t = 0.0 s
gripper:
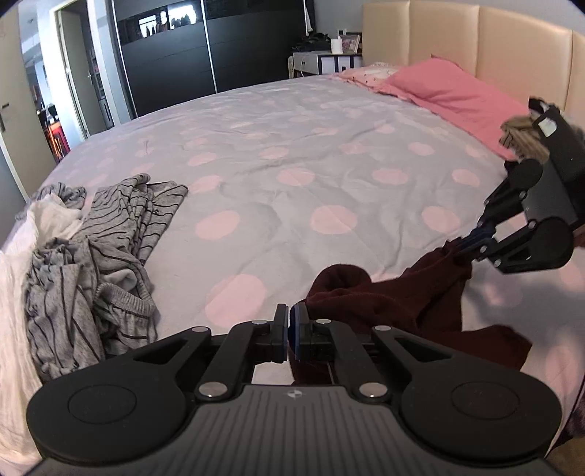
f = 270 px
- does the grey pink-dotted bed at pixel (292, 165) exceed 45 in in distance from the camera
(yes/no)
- No.
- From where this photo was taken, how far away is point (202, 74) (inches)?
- Approximately 77.6 in.
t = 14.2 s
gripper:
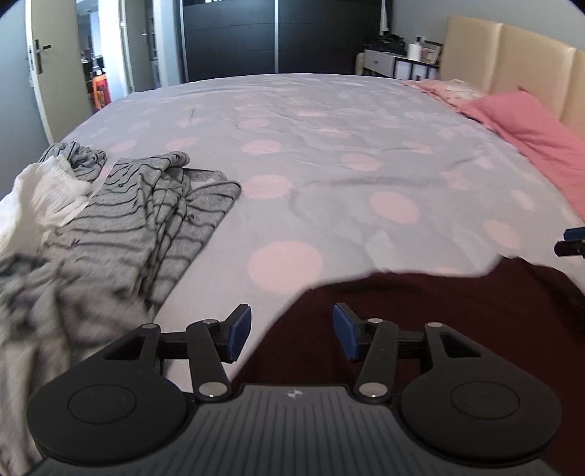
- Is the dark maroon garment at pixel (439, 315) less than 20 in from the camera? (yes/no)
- Yes.
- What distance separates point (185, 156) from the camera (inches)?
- Approximately 14.4 in.
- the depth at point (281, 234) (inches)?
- Approximately 12.1 in.
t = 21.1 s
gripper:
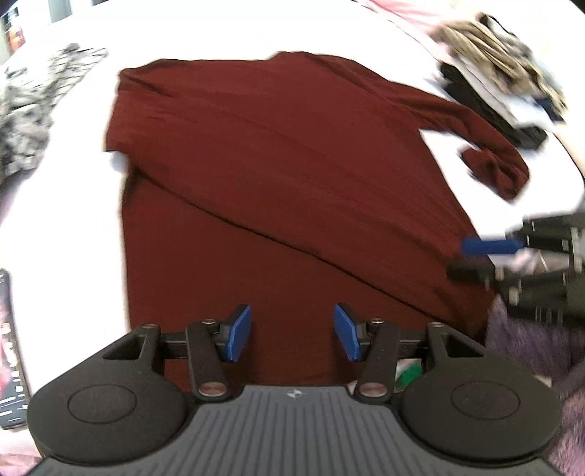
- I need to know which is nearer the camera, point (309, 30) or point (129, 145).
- Point (129, 145).
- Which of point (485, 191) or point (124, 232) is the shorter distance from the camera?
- Point (124, 232).
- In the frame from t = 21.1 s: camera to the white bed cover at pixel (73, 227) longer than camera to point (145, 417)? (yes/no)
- Yes.
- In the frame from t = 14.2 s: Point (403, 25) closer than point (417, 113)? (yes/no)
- No.
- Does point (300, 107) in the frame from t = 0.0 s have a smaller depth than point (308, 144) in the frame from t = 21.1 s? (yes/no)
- No.
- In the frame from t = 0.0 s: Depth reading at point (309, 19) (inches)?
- Approximately 76.1 in.
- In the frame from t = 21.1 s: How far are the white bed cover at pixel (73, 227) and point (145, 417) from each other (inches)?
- Approximately 9.6 in.
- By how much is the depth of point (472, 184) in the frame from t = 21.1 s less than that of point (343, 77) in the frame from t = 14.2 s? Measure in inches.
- 33.7 in.
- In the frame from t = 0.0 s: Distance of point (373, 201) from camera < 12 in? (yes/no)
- No.
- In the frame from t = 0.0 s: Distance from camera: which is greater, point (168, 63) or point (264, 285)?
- Point (168, 63).
